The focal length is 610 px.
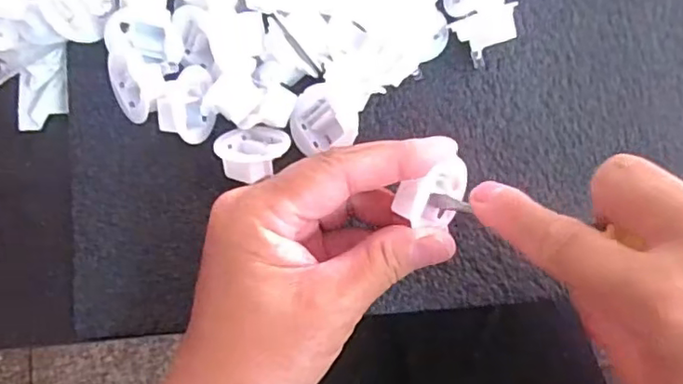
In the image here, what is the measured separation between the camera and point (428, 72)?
30.2 centimetres

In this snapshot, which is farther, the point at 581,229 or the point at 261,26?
the point at 261,26

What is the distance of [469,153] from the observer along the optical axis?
0.294 meters

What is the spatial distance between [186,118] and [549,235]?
0.523 ft

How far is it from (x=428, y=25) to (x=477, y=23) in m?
0.023

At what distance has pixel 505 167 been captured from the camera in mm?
291

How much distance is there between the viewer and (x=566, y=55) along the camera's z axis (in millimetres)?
307

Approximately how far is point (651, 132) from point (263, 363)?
217 mm

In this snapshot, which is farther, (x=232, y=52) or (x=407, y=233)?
(x=232, y=52)

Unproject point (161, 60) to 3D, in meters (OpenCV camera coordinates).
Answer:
(-0.082, -0.058, 0.284)

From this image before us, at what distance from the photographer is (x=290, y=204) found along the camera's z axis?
0.700 ft

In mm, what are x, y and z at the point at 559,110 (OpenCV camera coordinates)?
(106, -39, 299)

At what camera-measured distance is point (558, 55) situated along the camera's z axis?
1.007 ft

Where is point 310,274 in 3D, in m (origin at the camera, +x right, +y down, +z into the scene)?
(-0.011, 0.030, 0.216)

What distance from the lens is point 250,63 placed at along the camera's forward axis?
11.24 inches

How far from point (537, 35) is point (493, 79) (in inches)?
1.29

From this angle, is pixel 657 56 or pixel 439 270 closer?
pixel 439 270

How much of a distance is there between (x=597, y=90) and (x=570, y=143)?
0.105 ft

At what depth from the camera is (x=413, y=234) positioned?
0.752 feet

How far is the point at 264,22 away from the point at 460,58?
0.310 ft

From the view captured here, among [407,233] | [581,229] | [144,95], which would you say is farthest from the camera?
[144,95]

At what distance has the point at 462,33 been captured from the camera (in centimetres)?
29.8

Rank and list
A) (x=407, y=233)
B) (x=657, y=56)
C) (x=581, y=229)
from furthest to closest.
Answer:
(x=657, y=56), (x=407, y=233), (x=581, y=229)
